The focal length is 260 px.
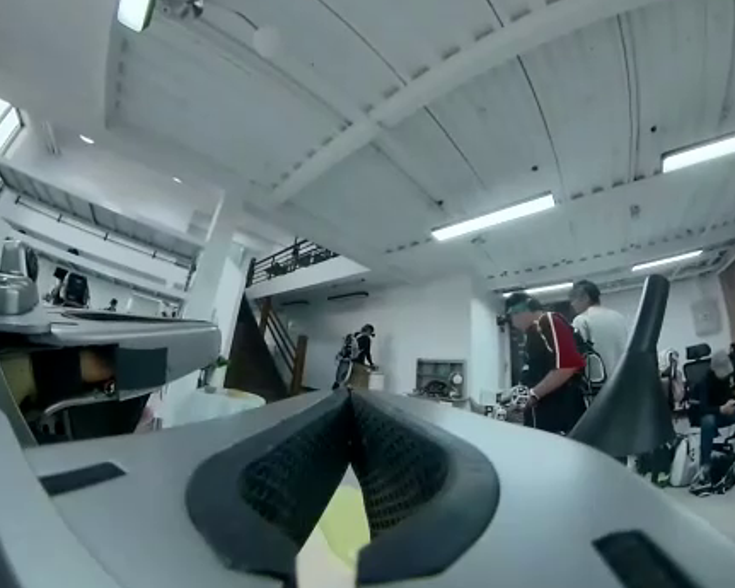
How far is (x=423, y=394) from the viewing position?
4.351 metres

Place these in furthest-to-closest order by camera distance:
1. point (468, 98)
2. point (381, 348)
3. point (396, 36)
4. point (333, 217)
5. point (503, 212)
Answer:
point (381, 348), point (333, 217), point (503, 212), point (468, 98), point (396, 36)

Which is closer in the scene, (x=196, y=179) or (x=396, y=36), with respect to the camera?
(x=396, y=36)

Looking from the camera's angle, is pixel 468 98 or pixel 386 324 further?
pixel 386 324

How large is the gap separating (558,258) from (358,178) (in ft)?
11.966

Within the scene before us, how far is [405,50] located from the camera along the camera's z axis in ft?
4.023

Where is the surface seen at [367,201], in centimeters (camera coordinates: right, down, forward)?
(0.5, -109.2, 292.6)

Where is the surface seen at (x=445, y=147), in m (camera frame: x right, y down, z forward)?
(0.705, -1.280, 2.009)

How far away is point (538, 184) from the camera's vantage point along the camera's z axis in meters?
2.282

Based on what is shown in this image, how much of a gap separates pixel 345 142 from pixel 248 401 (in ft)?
7.609

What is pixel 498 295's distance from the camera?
563.1cm

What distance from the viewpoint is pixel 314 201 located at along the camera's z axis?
300.6 cm

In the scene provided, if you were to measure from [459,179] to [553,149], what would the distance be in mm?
940

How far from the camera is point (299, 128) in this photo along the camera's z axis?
1.918 m

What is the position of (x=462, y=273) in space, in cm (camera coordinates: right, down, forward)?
(178.3, -36.5, 464.3)

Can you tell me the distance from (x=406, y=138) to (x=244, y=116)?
4.691 feet

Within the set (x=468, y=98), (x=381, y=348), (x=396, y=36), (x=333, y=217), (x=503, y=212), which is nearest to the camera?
(x=396, y=36)

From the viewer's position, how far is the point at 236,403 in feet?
6.168

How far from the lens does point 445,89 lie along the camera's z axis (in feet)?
4.370

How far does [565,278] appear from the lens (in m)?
4.093

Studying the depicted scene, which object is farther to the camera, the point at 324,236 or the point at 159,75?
the point at 324,236

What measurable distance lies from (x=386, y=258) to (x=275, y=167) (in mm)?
2448

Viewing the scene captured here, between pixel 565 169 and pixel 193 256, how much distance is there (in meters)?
3.697
